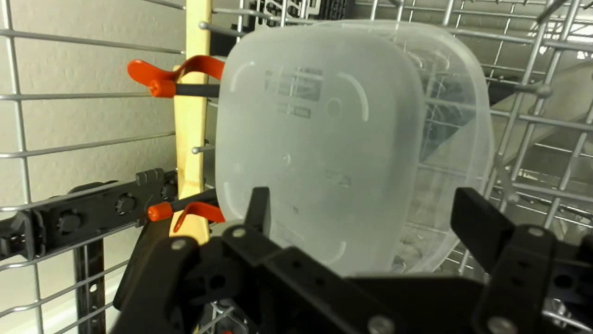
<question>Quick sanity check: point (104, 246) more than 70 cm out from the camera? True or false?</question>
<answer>False</answer>
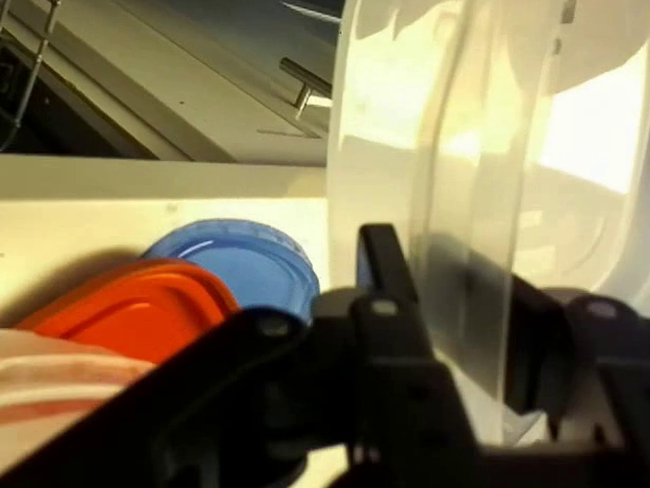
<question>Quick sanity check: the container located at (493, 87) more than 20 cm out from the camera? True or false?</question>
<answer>False</answer>
